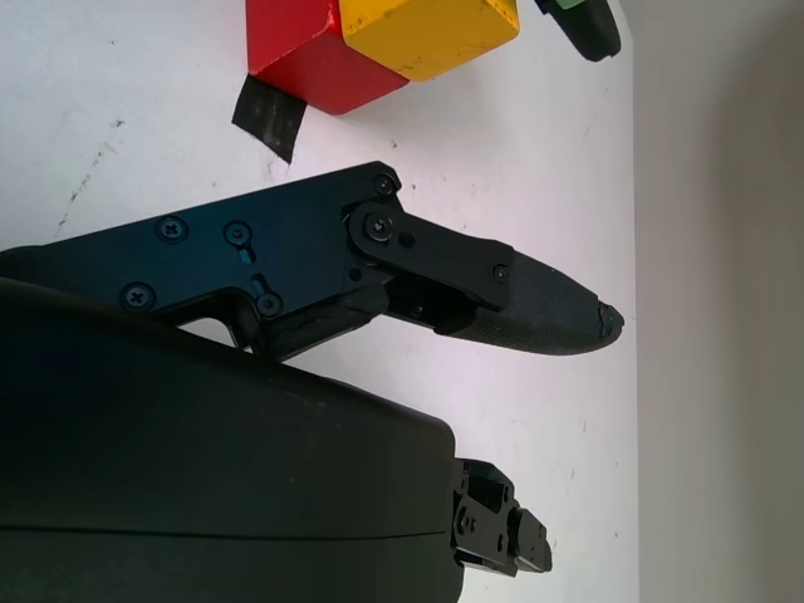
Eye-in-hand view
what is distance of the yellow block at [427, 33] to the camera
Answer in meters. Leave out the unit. 0.170
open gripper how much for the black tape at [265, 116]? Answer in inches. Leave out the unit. 1.1
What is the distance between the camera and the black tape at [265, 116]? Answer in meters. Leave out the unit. 0.200
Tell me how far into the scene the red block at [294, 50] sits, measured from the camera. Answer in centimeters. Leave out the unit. 17.9
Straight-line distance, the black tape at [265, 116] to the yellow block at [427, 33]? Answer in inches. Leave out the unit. 2.9
